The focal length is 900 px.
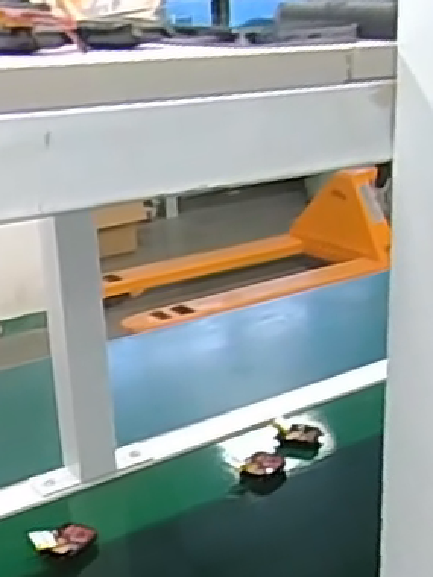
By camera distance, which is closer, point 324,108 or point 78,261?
point 324,108

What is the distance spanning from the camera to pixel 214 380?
3.841ft

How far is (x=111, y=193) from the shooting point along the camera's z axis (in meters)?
0.365

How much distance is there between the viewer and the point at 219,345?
117.7cm

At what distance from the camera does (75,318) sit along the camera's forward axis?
31.87 inches

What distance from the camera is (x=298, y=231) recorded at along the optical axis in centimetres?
285.4

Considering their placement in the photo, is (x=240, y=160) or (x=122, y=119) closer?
(x=122, y=119)

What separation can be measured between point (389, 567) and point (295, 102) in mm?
276

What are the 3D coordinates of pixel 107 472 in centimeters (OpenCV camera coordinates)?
(-10.3, 17.4, 85.4)

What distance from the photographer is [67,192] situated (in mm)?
354

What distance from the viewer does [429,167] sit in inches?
16.91

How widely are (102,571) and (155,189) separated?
0.620 m

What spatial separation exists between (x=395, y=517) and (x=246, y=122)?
0.246 m

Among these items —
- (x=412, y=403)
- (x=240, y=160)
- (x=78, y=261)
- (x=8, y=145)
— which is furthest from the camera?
(x=78, y=261)

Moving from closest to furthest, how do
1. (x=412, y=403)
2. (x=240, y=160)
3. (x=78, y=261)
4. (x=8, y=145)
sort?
(x=8, y=145), (x=240, y=160), (x=412, y=403), (x=78, y=261)

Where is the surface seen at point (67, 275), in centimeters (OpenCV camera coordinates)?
(-12.8, -1.1, 79.7)

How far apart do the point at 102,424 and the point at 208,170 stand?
1.651 feet

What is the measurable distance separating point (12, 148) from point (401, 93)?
19.3 centimetres

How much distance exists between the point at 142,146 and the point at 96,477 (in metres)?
0.550

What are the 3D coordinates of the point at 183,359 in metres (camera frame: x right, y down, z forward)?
(-0.043, 0.093, 1.186)

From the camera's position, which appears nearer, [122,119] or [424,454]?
[122,119]

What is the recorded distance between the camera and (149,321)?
2864mm

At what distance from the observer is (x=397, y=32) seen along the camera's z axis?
42.9cm
